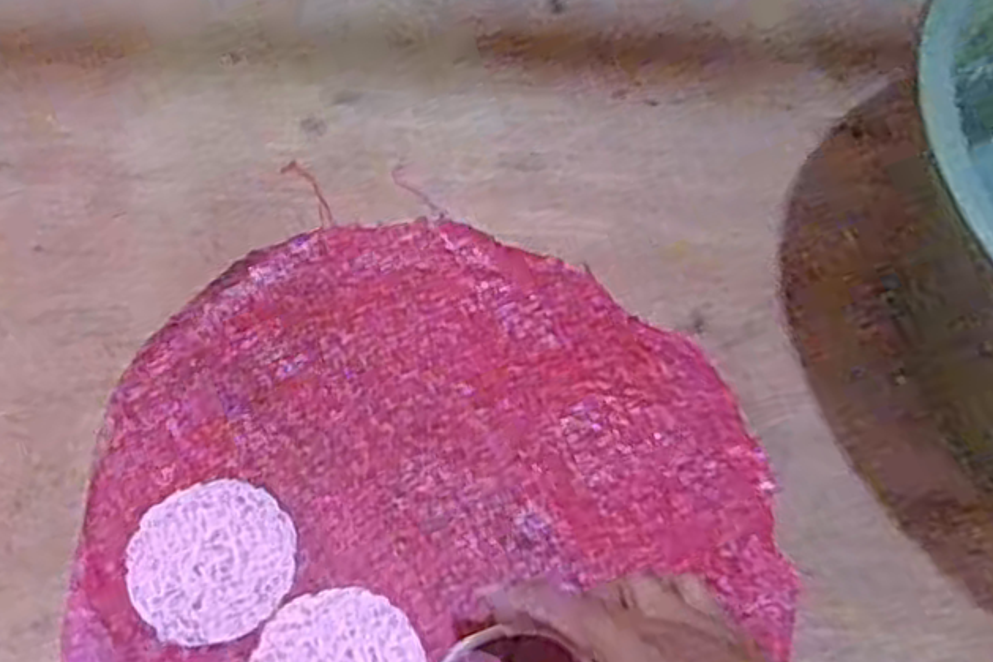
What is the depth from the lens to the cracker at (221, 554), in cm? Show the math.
Edges: (124, 564), (296, 564)
Actual size across the line of sight: about 8.6 cm
Size in the image = 296 - 124 = 172 px
Focal length: about 1060 px
Distance from the camera = focal length * actual size / size in the image = 1060 * 8.6 / 172 = 53.0 cm
